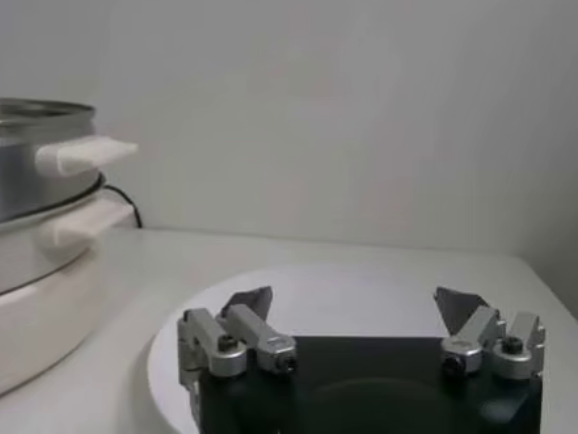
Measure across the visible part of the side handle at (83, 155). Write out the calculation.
True size ≈ 9.3 cm
Edges: (35, 165), (137, 144)
Size in the image = √((137 - 35)² + (165 - 144)²) = 104 px
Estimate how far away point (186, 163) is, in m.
0.686
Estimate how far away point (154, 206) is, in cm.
70.9
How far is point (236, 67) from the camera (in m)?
0.641
